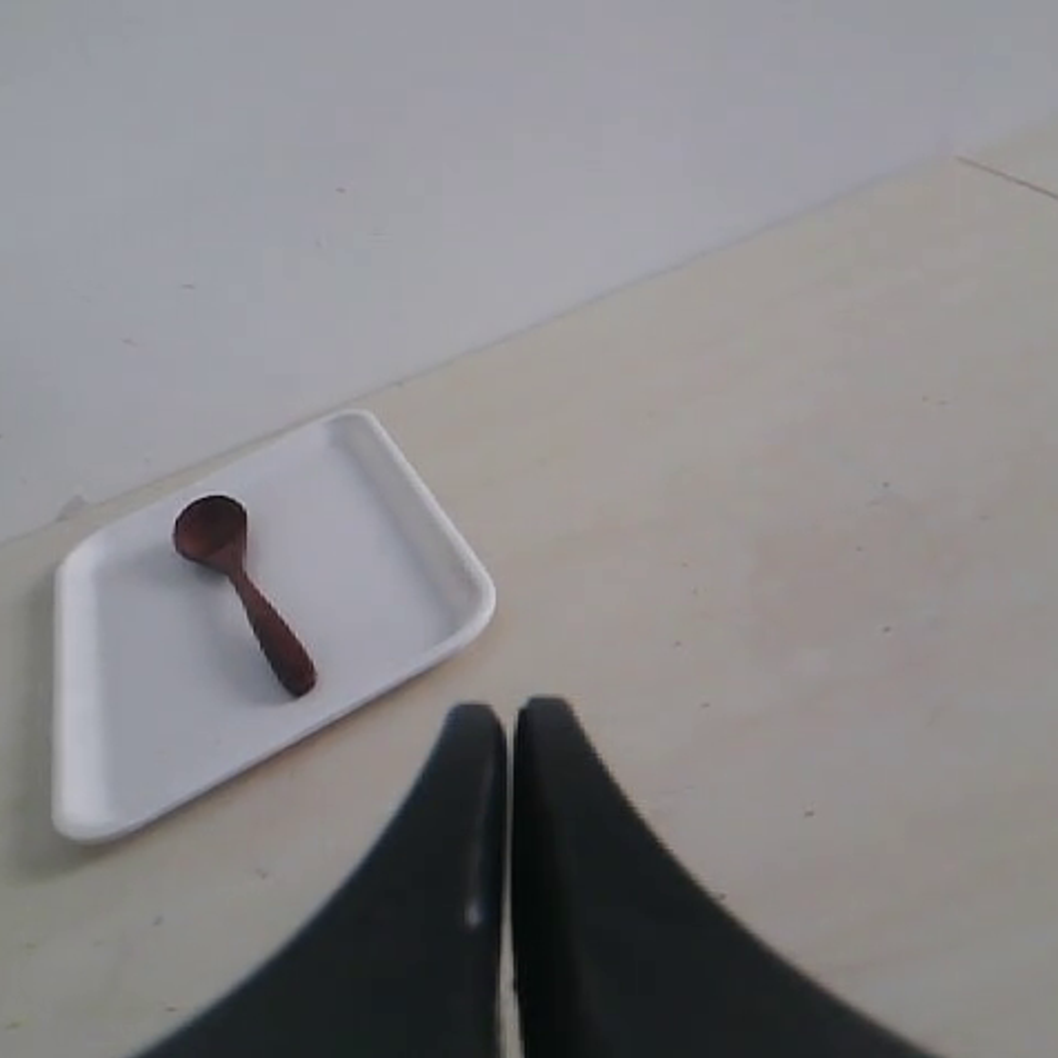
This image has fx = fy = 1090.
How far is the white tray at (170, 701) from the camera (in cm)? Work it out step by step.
Physical span ≈ 19.6 cm
Opposite edges: (55, 713), (437, 507)
Span in the image = √((437 - 55)² + (713 - 507)²) = 434 px
Distance = focal length × physical span / span in the image = 1090 × 19.6 / 434 = 49.2 cm
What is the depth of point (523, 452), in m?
0.567
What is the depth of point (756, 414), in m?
0.521
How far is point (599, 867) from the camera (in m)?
0.085
